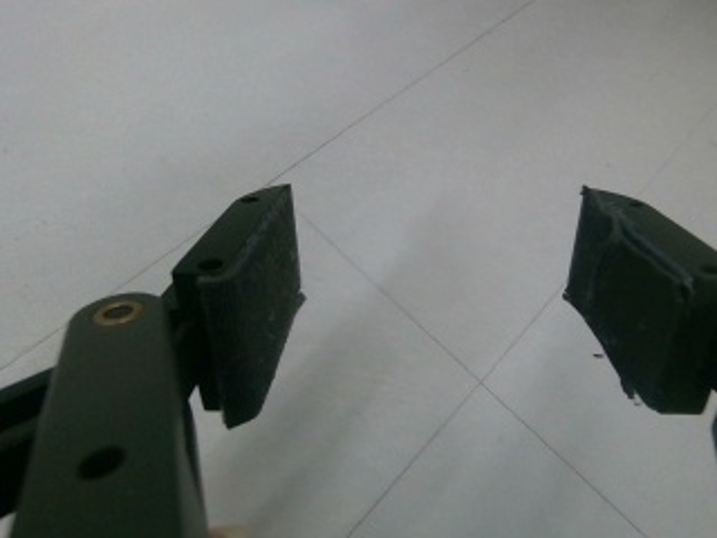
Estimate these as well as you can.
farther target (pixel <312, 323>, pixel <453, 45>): Pixel <453, 45>.
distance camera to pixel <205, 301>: 8cm.
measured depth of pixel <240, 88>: 18cm.
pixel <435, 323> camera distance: 15cm.
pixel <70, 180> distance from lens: 16cm.
